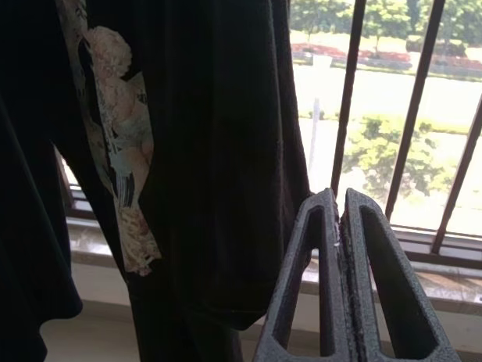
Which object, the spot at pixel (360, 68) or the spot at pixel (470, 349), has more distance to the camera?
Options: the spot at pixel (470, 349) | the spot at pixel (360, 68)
the spot at pixel (470, 349)
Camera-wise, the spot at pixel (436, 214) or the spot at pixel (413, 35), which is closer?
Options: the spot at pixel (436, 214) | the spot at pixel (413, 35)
the spot at pixel (413, 35)
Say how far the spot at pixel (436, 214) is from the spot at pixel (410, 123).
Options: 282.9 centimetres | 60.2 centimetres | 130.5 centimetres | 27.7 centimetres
27.7 centimetres
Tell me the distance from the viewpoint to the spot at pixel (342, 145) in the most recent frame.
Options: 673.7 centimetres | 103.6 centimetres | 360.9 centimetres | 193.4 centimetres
103.6 centimetres
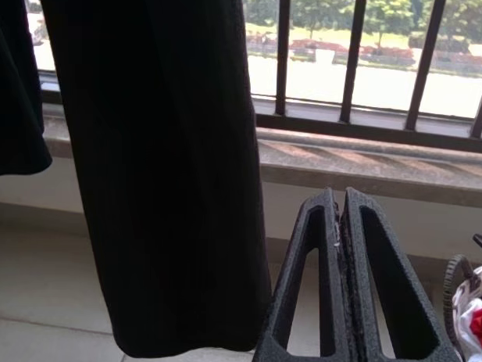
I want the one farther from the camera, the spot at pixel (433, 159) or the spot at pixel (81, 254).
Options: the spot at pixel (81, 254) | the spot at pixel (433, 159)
the spot at pixel (81, 254)
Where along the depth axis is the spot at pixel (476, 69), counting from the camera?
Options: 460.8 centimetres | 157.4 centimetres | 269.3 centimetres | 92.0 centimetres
92.0 centimetres
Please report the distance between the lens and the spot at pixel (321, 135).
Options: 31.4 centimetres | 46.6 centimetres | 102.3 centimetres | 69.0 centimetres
102.3 centimetres
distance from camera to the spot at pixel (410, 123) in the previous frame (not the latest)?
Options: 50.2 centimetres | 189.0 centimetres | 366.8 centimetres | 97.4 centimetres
97.4 centimetres
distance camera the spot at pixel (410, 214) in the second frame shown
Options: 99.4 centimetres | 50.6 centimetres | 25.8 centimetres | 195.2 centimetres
99.4 centimetres
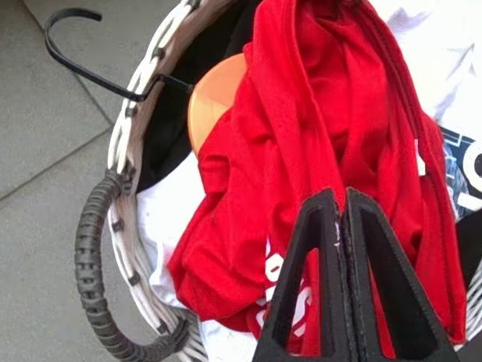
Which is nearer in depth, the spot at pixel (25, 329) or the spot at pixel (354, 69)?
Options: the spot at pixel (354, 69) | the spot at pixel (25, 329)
the spot at pixel (354, 69)
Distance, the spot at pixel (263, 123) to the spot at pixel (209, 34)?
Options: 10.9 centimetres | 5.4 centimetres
10.9 centimetres
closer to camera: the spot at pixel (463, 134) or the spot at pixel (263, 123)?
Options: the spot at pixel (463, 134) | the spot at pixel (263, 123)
the spot at pixel (263, 123)
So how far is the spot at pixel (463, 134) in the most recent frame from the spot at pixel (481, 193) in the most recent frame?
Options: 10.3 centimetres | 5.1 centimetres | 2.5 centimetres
5.1 centimetres
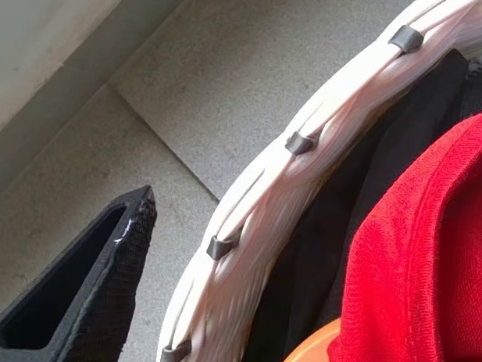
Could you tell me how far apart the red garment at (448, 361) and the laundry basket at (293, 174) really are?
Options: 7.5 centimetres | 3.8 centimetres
7.5 centimetres
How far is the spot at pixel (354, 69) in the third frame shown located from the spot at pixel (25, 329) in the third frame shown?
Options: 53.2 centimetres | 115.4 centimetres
53.2 centimetres
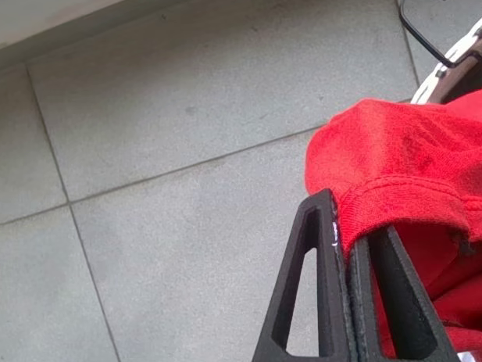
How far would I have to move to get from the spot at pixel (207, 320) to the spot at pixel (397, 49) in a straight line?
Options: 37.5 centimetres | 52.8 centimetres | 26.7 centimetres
52.8 centimetres
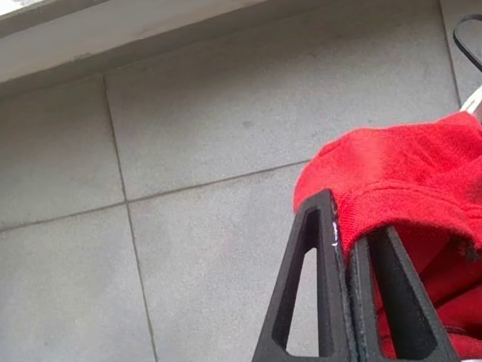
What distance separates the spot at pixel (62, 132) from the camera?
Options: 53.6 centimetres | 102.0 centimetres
102.0 centimetres
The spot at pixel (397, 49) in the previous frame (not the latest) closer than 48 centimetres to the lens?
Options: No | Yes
No
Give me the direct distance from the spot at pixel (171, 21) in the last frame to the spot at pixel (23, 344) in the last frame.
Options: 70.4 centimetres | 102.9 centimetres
70.4 centimetres
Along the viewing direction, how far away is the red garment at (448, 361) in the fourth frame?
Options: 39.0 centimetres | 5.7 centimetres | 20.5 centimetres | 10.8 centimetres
10.8 centimetres
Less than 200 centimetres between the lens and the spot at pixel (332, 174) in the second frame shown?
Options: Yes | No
Yes
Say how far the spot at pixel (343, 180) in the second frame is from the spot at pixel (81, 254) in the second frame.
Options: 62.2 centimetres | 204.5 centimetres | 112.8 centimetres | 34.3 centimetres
62.2 centimetres
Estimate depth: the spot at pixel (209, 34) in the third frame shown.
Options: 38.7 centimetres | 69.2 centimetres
38.7 centimetres
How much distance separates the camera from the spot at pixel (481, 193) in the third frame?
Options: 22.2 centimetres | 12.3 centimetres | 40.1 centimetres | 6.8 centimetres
40.1 centimetres
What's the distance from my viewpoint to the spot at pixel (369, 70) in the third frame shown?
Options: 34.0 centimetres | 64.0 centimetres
34.0 centimetres
